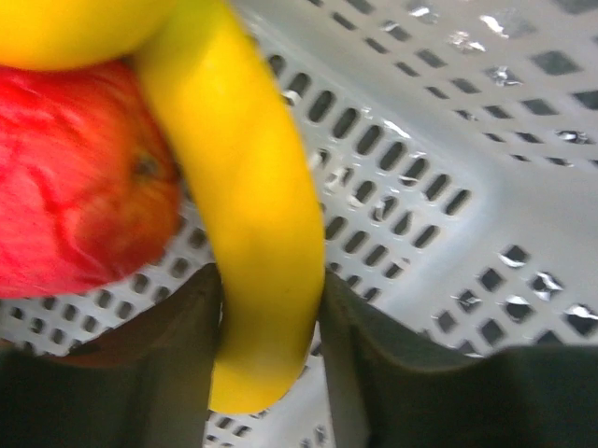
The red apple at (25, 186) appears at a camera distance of 86mm.
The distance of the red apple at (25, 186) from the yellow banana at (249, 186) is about 51mm.
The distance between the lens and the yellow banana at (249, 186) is 100mm.
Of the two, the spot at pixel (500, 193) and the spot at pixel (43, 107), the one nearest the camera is the spot at pixel (43, 107).
